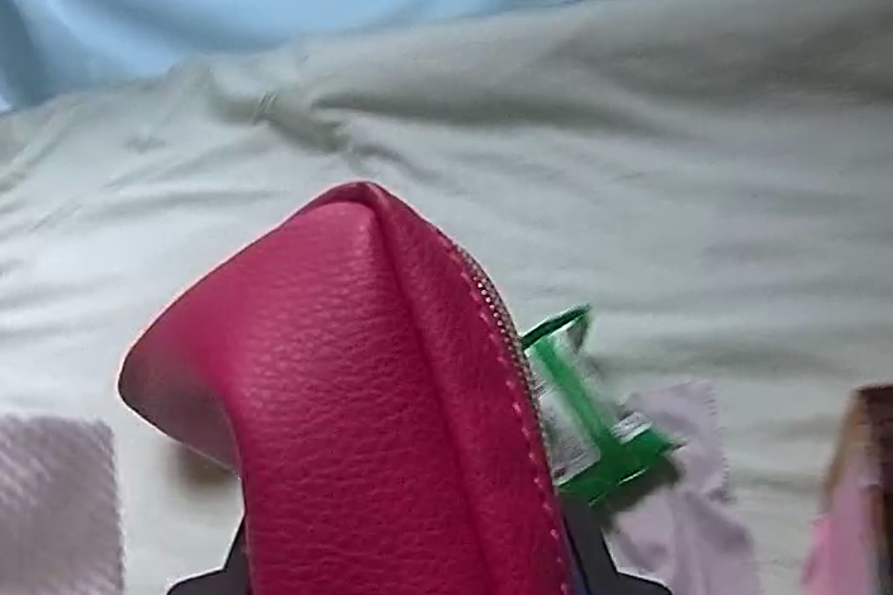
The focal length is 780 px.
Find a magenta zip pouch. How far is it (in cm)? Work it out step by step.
Location: (399, 542)
Opposite edges: (248, 570), (555, 496)
Apparent span = √((555 − 248)² + (570 − 496)²) = 316 px
True span ≈ 3.8 cm
Distance from the camera = focal length × true span ÷ apparent span = 780 × 3.8 ÷ 316 = 9.4 cm
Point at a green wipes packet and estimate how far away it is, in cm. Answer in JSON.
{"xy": [589, 422], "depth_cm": 38.3}
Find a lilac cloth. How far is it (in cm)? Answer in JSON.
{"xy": [690, 517], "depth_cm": 36.8}
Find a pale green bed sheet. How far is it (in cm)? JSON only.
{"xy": [855, 162], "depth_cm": 46.8}
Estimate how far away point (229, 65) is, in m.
0.72
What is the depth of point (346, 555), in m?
0.09
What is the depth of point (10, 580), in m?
0.16
